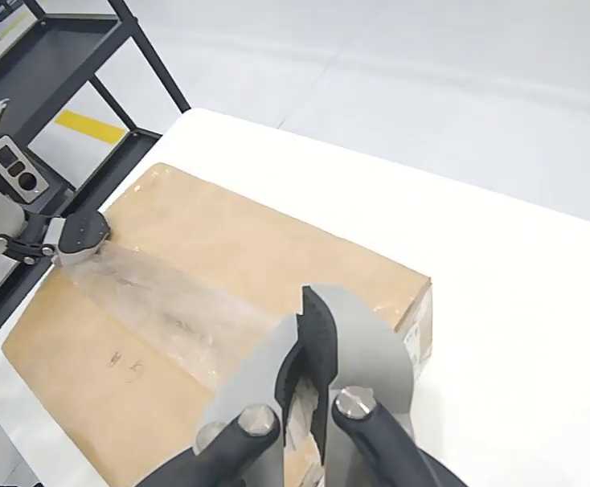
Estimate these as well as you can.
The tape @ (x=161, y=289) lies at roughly 0.32 m from the camera.
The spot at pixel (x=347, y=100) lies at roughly 1.51 m from the camera.
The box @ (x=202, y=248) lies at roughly 0.33 m from the camera.
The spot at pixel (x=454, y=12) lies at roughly 1.63 m from the camera.
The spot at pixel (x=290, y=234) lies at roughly 0.31 m from the camera.
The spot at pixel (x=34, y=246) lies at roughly 0.34 m from the camera.
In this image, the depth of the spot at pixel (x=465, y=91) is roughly 1.37 m.
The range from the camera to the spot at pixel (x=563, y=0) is 1.48 m.
